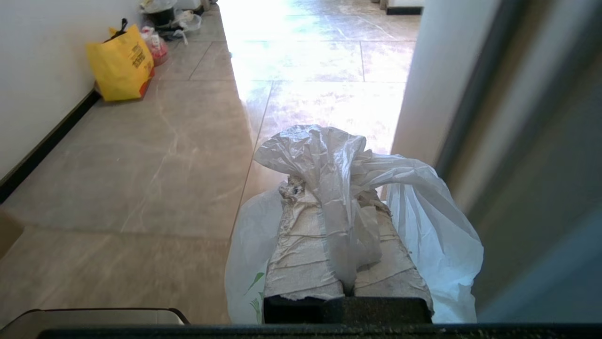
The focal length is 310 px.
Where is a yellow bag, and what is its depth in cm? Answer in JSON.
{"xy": [120, 57], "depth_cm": 124.1}
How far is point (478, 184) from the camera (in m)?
0.261
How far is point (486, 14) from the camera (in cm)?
22.7
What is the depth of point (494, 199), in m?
0.256
